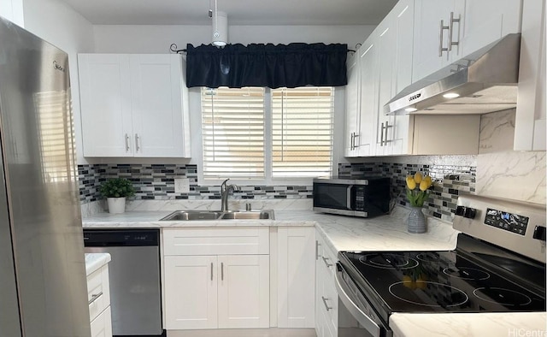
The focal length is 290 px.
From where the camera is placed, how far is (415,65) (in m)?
1.33

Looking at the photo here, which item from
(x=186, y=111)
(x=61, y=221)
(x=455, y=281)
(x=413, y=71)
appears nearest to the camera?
(x=61, y=221)

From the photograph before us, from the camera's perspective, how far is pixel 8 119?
73 cm

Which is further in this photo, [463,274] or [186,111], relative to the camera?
[186,111]

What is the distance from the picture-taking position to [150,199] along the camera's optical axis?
263 cm

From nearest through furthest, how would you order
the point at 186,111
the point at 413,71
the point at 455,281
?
the point at 455,281, the point at 413,71, the point at 186,111

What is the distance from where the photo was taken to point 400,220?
216 cm

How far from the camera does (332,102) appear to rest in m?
2.62

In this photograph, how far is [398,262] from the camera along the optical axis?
1.34 metres

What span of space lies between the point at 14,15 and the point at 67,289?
0.97m

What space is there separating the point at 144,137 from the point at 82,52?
0.86 meters

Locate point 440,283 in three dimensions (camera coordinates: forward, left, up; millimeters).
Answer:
(1104, -633, -436)

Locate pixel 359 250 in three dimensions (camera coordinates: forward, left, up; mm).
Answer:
(1489, -439, -417)

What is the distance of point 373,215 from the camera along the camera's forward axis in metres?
2.21

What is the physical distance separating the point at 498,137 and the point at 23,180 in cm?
177

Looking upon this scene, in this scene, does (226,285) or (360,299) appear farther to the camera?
(226,285)

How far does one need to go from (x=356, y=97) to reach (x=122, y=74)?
185 cm

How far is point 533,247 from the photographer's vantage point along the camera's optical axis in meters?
1.07

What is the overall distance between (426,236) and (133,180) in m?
2.37

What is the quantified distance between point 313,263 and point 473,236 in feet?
3.54

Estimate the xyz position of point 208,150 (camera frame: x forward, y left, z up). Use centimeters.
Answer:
(264, 59, 16)

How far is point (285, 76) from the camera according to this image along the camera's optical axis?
2467mm

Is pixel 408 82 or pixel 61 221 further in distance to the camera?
pixel 408 82
